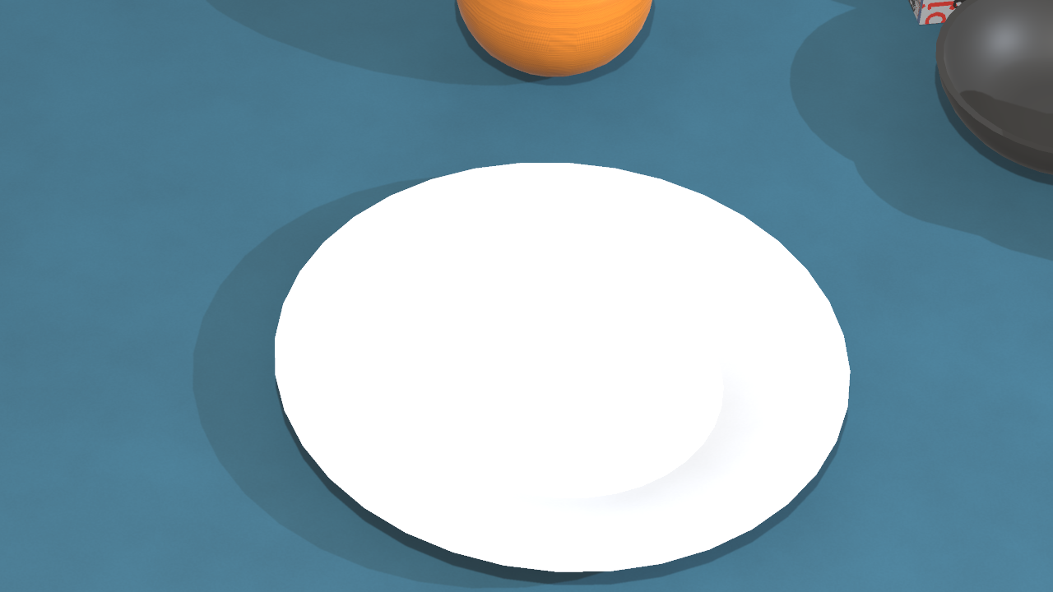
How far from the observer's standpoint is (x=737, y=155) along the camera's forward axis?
4.162 ft

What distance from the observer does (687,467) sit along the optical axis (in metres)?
1.146

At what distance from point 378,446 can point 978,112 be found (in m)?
0.290

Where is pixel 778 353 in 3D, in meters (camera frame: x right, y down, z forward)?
(0.088, 0.020, 1.179)

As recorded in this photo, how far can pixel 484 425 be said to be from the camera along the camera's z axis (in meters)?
1.156

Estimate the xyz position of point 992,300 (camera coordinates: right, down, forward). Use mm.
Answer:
(167, 2, 1220)

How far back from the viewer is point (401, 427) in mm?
1151

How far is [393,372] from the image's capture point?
1.171 metres

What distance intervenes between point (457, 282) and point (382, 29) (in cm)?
14.8

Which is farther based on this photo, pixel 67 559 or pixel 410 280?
pixel 410 280

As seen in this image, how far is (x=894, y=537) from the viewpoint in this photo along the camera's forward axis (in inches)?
44.67

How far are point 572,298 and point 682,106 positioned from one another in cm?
11.9

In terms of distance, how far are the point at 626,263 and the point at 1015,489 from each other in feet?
0.537

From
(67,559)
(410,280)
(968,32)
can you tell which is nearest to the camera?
(67,559)

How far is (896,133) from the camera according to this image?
1282 millimetres

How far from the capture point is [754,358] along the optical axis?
118.0 centimetres

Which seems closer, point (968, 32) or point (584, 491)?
point (584, 491)

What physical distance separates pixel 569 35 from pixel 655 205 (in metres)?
0.076

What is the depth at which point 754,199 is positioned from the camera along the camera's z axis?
1.252 m

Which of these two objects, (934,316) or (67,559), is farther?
(934,316)

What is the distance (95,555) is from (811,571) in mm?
236

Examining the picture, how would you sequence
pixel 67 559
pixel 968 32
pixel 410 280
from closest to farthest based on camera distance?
1. pixel 67 559
2. pixel 410 280
3. pixel 968 32

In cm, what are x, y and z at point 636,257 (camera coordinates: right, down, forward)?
(3.9, -1.4, 121.5)
